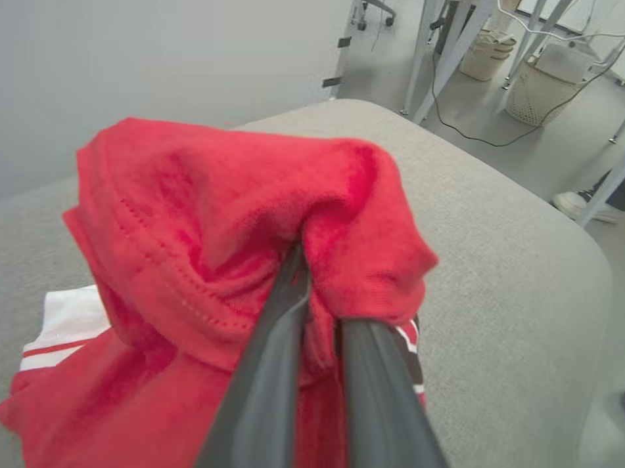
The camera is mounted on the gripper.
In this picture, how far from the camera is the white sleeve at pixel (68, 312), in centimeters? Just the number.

20.6

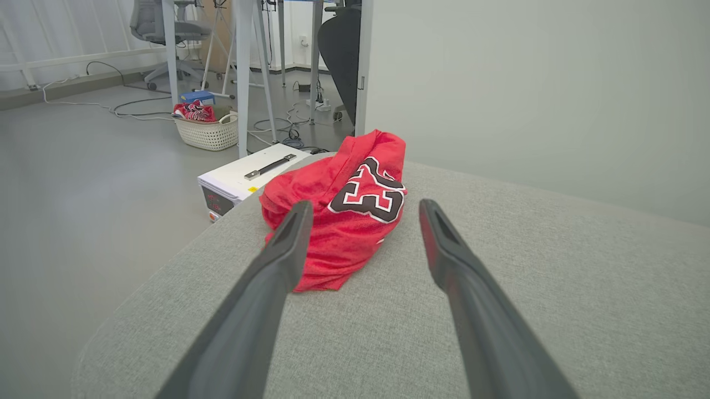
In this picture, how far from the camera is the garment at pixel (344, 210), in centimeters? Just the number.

27.9

